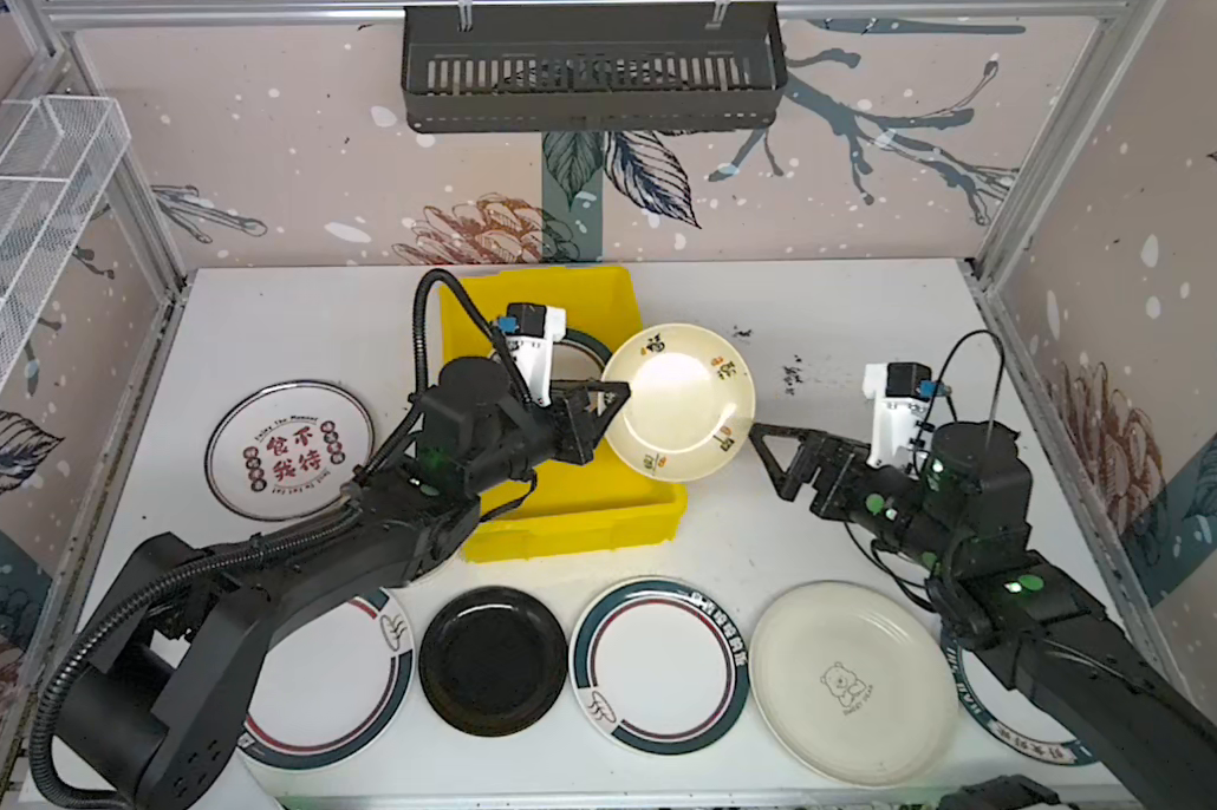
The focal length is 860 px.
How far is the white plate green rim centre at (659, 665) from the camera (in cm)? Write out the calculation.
Edges: (619, 745), (699, 585)
True size ≈ 18.1 cm
Apparent size = sqrt((699 - 619)^2 + (745 - 585)^2) = 179 px
Distance from the camera = focal length * true size / apparent size = 860 * 18.1 / 179 = 87.0 cm
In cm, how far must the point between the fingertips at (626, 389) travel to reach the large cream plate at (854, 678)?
37.4
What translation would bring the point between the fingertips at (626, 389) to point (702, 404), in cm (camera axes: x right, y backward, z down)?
7.4, -0.1, 1.5
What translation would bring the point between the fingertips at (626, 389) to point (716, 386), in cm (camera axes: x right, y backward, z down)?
8.9, -0.9, -0.2
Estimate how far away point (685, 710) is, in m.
0.837
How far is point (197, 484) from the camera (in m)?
1.003
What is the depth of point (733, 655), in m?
0.868
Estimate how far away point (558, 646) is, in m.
0.867
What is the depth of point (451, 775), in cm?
81.4
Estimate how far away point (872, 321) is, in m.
1.199
